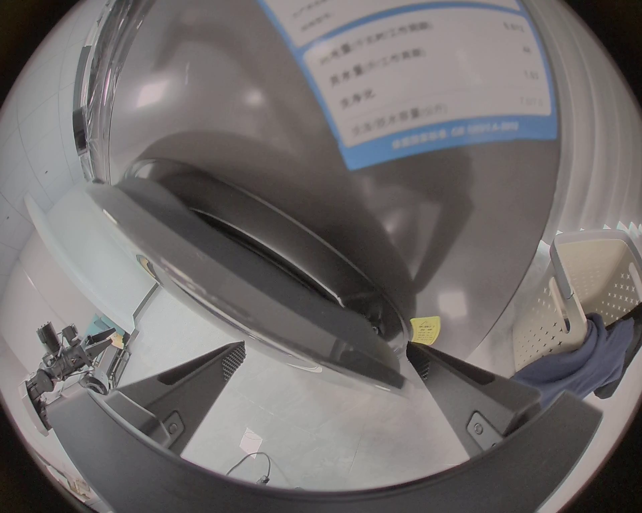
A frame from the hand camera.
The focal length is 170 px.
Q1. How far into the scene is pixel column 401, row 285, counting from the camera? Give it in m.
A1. Roughly 0.08m.

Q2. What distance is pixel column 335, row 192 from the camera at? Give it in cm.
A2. Roughly 6cm.

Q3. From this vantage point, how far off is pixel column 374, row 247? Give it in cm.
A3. Roughly 7cm.

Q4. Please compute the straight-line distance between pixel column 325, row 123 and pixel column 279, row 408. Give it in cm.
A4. Roughly 76cm.

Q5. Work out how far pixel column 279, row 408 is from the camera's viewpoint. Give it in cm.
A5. Roughly 50cm.

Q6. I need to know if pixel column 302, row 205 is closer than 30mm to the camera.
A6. No.

